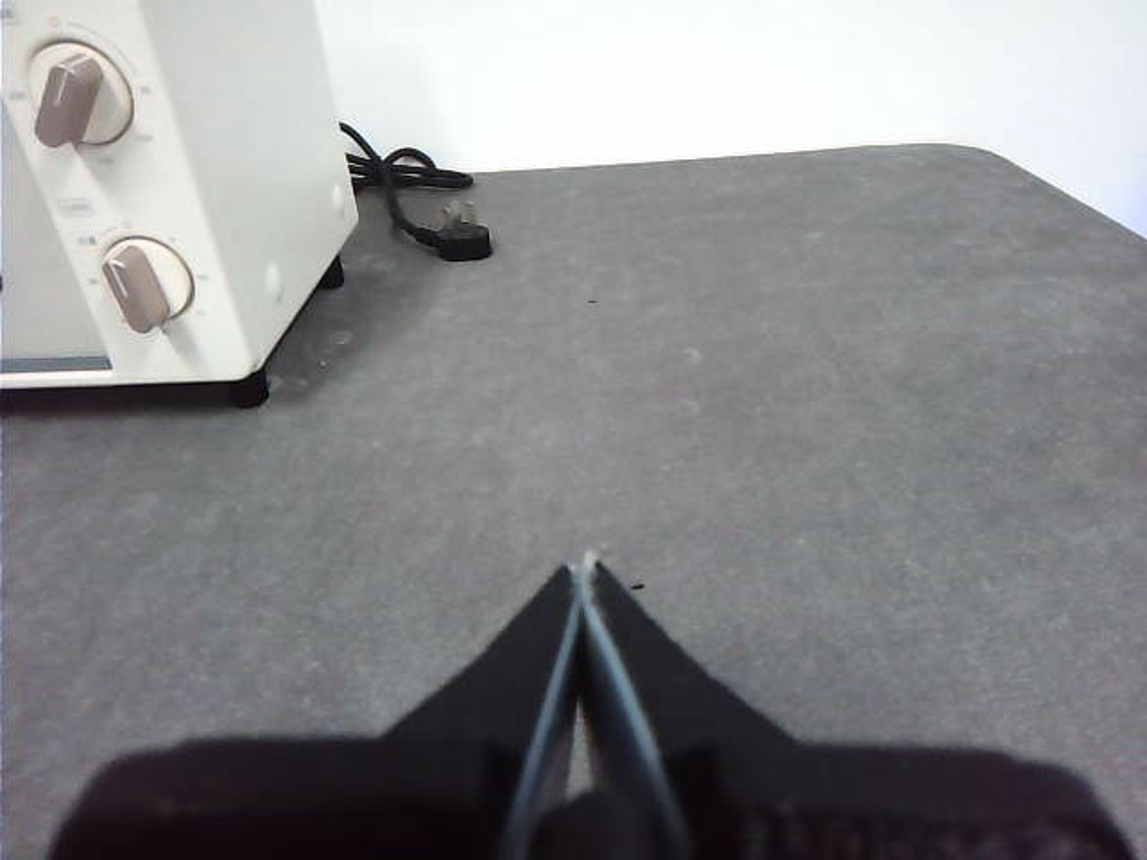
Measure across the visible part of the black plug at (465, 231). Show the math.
Actual span ≈ 3.6 cm
Opposite edges: (438, 231), (488, 231)
Span in the image = 488 - 438 = 50 px
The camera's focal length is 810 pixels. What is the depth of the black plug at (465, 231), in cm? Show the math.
Distance from the camera = focal length · actual span / span in the image = 810 · 3.6 / 50 = 58.3 cm
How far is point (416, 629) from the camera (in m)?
0.281
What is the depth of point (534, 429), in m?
0.381
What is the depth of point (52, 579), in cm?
30.6
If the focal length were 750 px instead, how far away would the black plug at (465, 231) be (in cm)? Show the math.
Distance from the camera = focal length · actual span / span in the image = 750 · 3.6 / 50 = 54.0 cm
